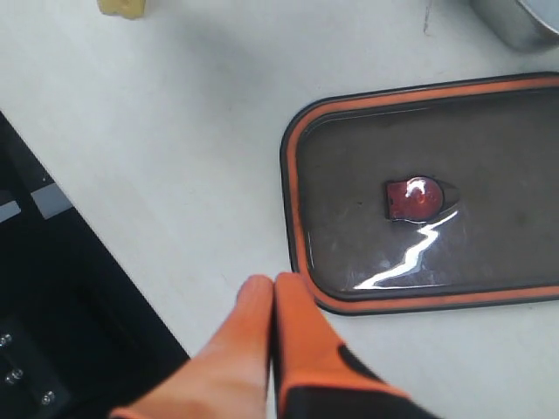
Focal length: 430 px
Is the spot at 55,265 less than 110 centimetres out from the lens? yes
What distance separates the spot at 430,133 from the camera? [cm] 30.6
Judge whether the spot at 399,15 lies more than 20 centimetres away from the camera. yes
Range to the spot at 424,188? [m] 0.300
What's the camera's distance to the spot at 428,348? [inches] 12.1
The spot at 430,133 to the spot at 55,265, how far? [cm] 41.7
